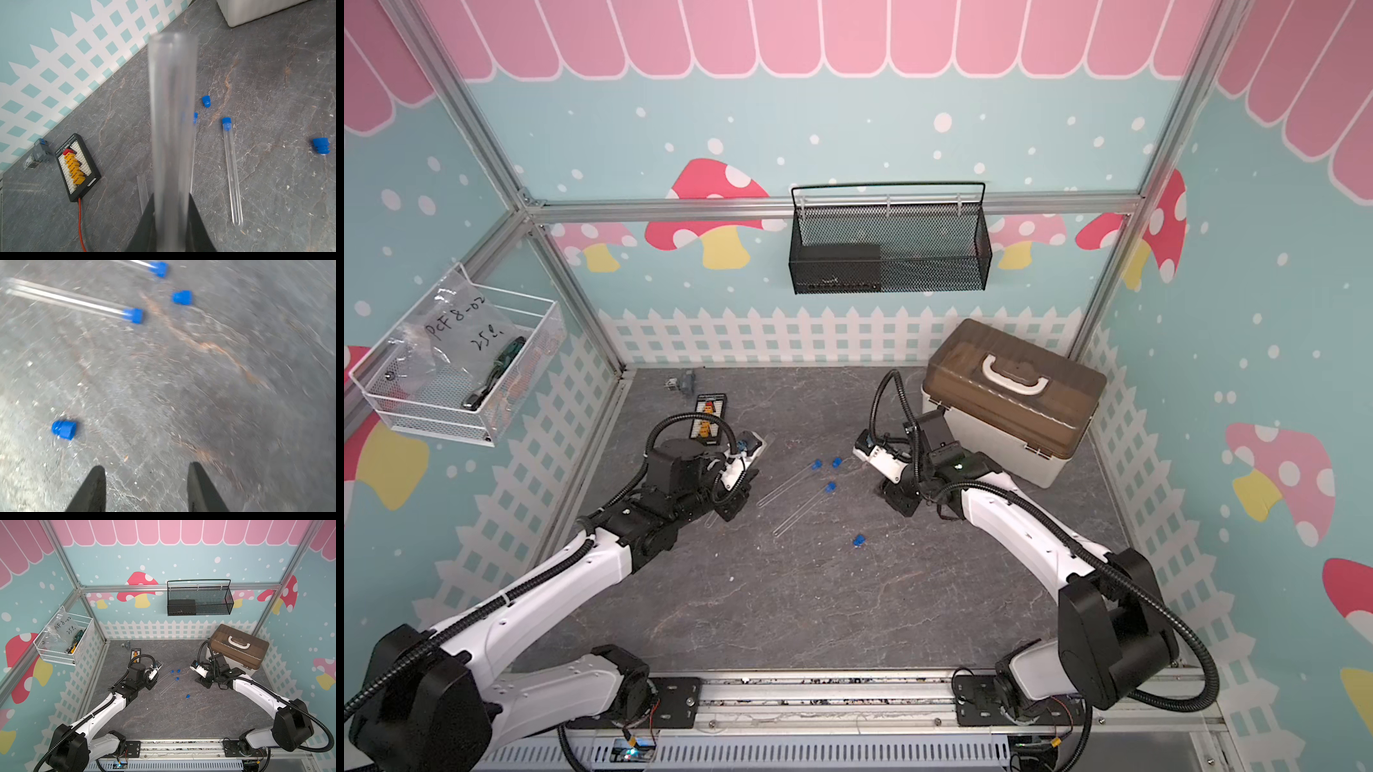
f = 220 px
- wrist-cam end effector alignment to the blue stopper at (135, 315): 1.2 cm left, 2.0 cm up
